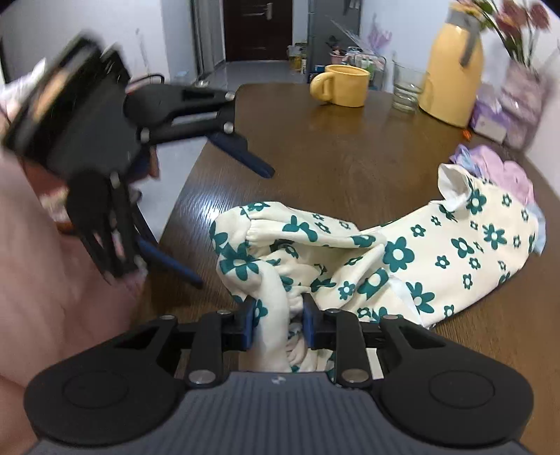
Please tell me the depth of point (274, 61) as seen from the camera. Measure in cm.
approximately 368.9 centimetres
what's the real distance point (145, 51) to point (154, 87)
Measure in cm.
approximately 275.6 centimetres
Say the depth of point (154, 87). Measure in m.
approximately 0.144 metres
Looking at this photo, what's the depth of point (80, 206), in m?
approximately 0.129 metres
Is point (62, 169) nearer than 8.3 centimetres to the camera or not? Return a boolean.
false
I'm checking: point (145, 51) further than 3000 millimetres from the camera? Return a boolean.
false
